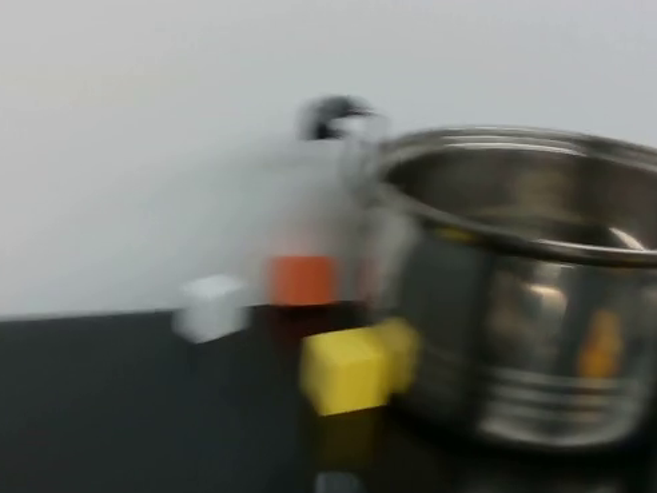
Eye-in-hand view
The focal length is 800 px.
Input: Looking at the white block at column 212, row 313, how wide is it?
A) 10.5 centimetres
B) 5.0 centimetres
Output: B)
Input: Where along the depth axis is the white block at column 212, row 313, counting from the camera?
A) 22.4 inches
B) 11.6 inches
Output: A)
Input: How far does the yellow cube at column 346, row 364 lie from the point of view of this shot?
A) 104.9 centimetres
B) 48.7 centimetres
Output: B)
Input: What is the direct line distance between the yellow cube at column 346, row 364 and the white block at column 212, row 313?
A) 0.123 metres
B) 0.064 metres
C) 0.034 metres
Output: A)
